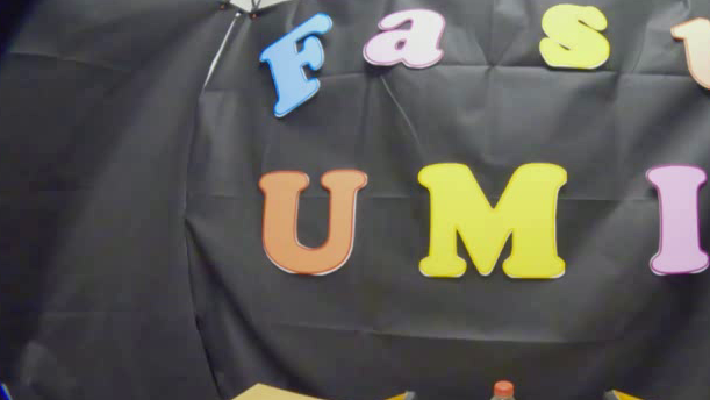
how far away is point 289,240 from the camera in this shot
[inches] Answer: 41.8
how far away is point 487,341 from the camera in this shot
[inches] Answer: 32.0
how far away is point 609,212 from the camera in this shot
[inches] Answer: 28.8
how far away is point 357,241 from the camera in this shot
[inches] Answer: 39.0
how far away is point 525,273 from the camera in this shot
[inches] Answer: 31.6
